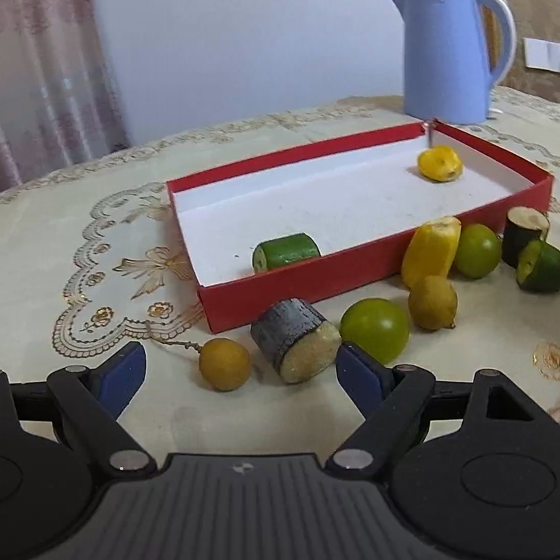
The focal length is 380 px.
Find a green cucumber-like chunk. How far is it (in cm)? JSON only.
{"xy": [286, 251], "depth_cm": 22.2}
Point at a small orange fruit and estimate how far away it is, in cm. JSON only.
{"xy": [225, 364], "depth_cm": 17.5}
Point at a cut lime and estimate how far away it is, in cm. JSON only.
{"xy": [544, 267], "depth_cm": 17.9}
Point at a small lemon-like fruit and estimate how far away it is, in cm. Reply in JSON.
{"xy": [432, 302], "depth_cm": 18.3}
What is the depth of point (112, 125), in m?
1.293
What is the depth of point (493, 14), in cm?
70.8
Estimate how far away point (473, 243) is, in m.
0.209
